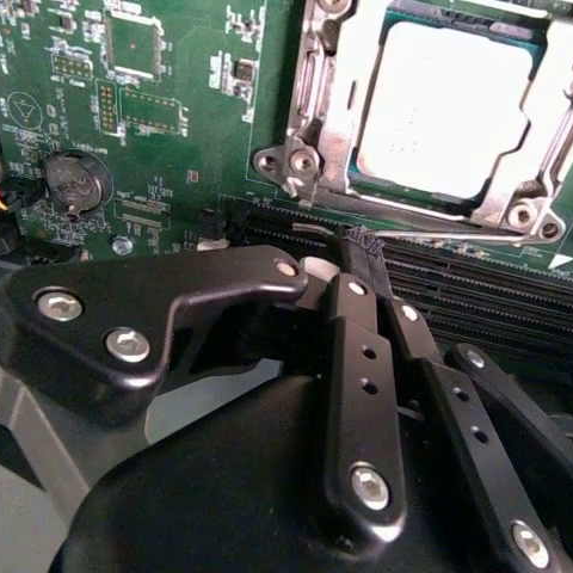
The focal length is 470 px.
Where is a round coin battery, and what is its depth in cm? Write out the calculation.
Pixel: (80, 182)
Opposite edges: (72, 153), (87, 211)
Size in the image = sqrt((87 - 72)^2 + (211 - 153)^2) = 60 px
Actual size: about 2.1 cm
Depth = focal length * actual size / size in the image = 470 * 2.1 / 60 = 16.4 cm
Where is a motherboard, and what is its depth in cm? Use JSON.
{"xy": [176, 72], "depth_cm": 14.3}
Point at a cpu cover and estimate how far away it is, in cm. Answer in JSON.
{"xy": [324, 84], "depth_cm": 13.3}
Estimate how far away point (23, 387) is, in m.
0.07
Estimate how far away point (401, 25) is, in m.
0.12
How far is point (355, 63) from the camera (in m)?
0.13
